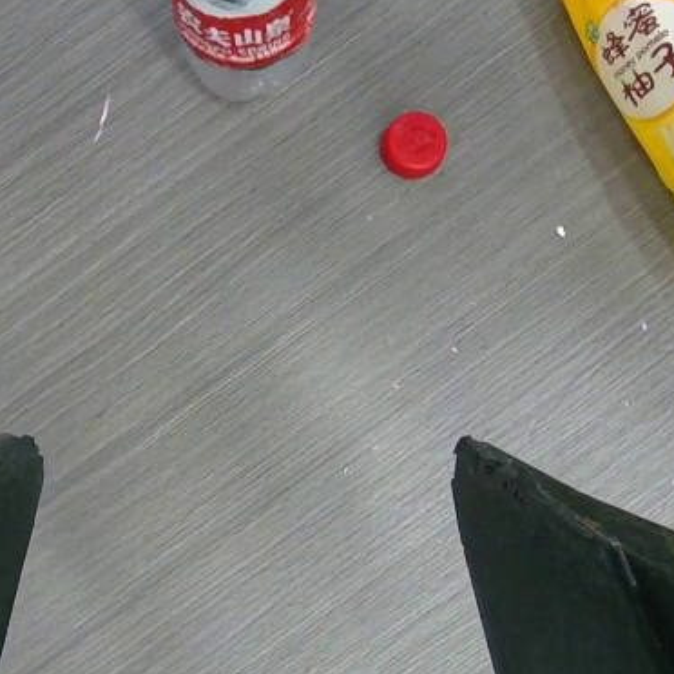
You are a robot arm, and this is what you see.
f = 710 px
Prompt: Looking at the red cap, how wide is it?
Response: Approximately 3.1 cm.

